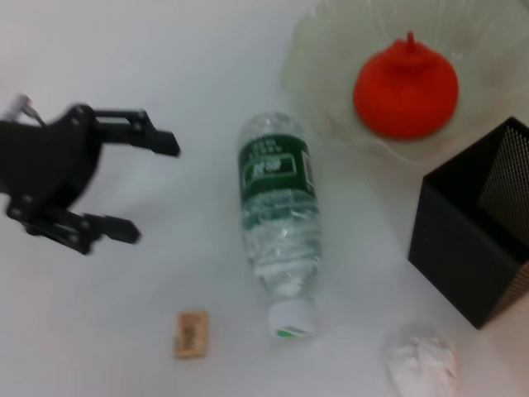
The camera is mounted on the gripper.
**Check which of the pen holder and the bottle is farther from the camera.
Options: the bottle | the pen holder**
the bottle

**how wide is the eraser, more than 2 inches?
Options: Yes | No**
No

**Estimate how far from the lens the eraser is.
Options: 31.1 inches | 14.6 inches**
14.6 inches

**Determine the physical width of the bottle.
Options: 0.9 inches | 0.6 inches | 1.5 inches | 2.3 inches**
2.3 inches

